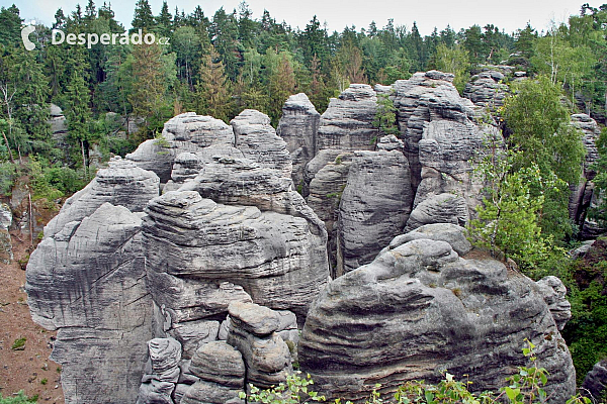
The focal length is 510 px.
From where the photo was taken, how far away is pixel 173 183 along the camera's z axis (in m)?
22.1

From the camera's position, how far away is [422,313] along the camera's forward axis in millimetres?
11352

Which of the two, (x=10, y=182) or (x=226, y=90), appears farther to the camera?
(x=226, y=90)

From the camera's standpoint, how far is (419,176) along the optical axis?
2488 centimetres

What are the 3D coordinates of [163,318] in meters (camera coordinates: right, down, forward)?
(-4.46, 3.72, 16.22)

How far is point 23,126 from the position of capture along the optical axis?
141ft

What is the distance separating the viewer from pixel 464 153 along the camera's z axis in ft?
75.4

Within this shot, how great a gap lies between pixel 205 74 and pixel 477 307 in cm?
3780

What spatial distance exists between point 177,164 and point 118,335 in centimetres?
792

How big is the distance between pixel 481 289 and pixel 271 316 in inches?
203

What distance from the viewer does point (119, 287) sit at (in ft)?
57.3

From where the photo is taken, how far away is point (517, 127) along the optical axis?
24.7 meters

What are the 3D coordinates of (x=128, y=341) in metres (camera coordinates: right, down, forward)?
(-6.08, 4.88, 17.75)

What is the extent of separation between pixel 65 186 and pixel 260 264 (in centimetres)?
3122

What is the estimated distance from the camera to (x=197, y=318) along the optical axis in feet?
52.6

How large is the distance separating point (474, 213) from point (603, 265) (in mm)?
5260

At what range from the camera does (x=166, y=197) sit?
15352mm

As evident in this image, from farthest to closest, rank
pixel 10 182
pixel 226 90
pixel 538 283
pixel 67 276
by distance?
pixel 226 90, pixel 10 182, pixel 67 276, pixel 538 283

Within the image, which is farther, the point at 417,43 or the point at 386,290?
the point at 417,43

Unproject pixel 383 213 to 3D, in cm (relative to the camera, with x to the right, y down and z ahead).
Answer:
(394, 57, 2497)

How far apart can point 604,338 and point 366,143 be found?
16.7 m

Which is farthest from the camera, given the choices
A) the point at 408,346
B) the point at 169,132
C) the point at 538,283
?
the point at 169,132

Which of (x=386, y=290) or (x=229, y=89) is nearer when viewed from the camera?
(x=386, y=290)
